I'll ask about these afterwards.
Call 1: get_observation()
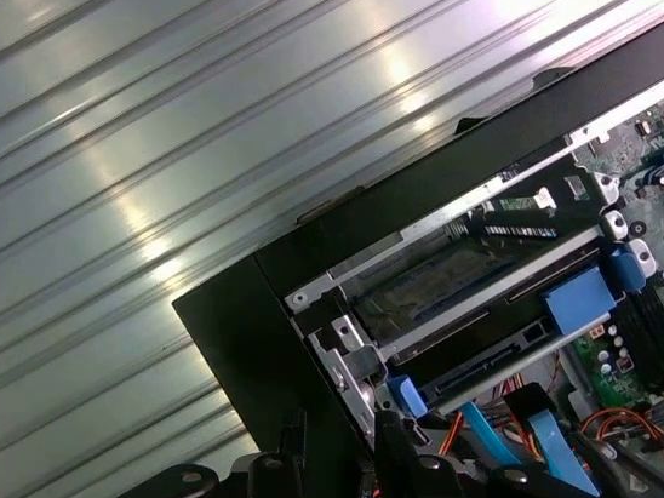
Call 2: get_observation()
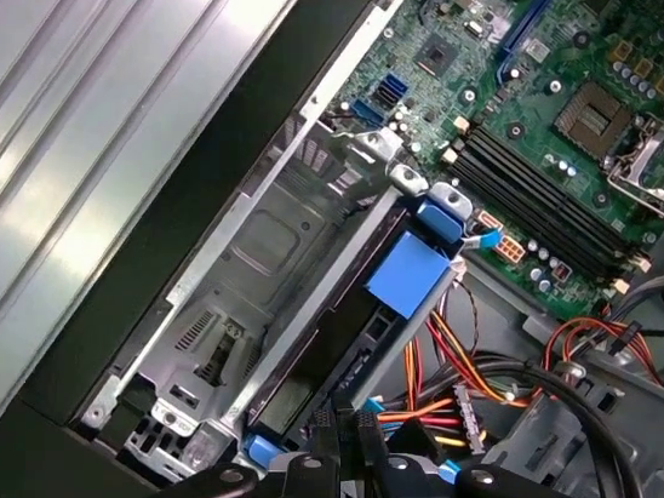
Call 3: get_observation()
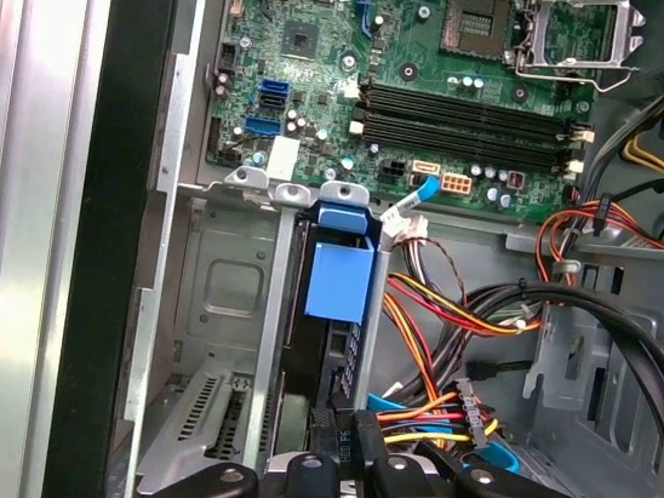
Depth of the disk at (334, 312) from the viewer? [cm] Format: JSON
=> {"value_cm": 16.9}
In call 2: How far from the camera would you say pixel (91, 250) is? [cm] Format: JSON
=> {"value_cm": 31.9}
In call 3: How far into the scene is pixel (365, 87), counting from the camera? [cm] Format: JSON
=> {"value_cm": 28.7}
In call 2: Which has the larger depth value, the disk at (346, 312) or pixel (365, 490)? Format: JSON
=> {"value": "disk at (346, 312)"}
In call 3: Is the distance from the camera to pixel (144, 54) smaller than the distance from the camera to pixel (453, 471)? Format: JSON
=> {"value": false}
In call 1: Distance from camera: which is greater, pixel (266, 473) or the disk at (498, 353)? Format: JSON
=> {"value": "disk at (498, 353)"}
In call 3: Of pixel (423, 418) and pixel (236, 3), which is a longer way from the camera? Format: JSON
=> {"value": "pixel (236, 3)"}
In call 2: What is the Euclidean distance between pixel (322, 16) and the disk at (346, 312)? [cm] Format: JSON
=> {"value_cm": 10.2}
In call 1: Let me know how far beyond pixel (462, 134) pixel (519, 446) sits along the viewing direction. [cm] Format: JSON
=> {"value_cm": 16.1}
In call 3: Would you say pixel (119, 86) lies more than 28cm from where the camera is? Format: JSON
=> {"value": false}
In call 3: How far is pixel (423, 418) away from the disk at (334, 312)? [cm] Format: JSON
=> {"value_cm": 8.5}
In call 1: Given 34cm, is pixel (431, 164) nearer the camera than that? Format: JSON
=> {"value": true}
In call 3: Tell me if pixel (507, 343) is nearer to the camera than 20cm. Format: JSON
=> {"value": false}
